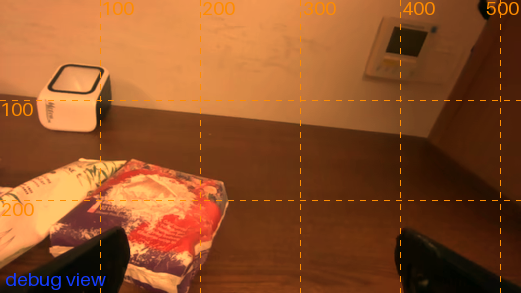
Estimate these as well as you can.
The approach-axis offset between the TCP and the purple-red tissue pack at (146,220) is 11.8 centimetres.
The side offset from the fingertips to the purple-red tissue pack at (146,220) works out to 10.2 centimetres left.
